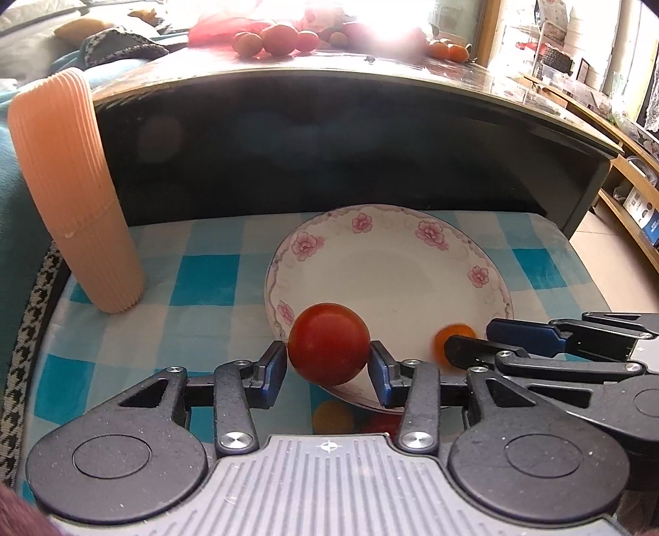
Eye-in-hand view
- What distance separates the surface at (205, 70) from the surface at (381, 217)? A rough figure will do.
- 20 centimetres.
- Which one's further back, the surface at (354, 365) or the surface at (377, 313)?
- The surface at (377, 313).
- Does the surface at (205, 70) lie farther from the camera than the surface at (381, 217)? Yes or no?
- No.
